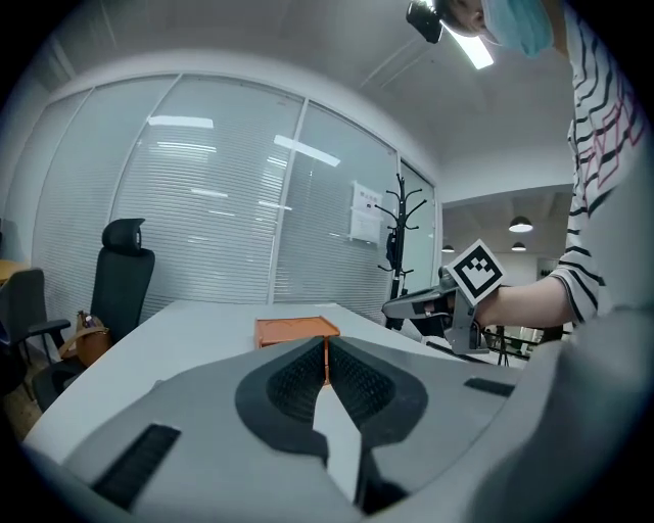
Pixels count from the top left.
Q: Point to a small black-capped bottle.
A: This image doesn't seem to have a small black-capped bottle in it.
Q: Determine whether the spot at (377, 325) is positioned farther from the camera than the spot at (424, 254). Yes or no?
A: no
